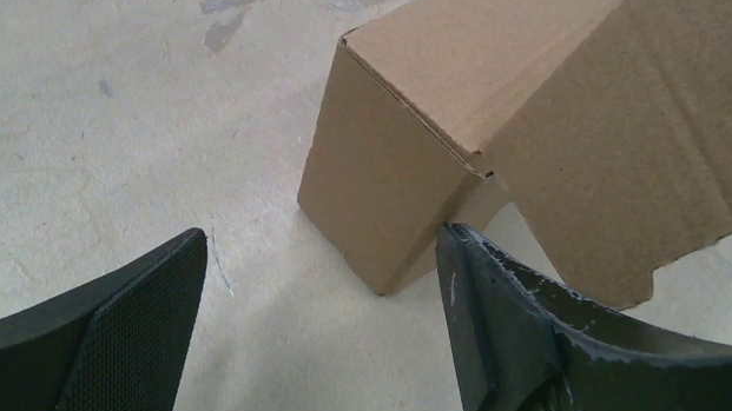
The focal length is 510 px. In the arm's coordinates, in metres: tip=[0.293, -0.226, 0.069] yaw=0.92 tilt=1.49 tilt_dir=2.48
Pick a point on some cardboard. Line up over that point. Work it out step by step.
Cardboard: at (676, 137)
Going straight down, the gripper lands at: (309, 303)
Offset right in the image ~ 0.047 m
Offset up in the image ~ -0.020 m, ignoring height (the point only appears above the landing spot because of the viewpoint)
Image right, in the arm's axes = (cos(yaw), sin(yaw)) = (cos(0.92), sin(0.92)) = (0.606, 0.796)
Image up, in the arm's axes = (-sin(yaw), cos(yaw)) = (-0.796, 0.606)
Move = offset right * image right + offset up * image up = 0.047 * (0.606, 0.796) + (-0.020) * (-0.796, 0.606) = (0.044, 0.025) m
Target = tip + move = (0.293, -0.226) + (0.044, 0.025) = (0.337, -0.201) m
Distance to move = sqrt(0.044**2 + 0.025**2) = 0.051 m
Lined up before moving (within 0.02 m)? 0.051 >= 0.02, so no
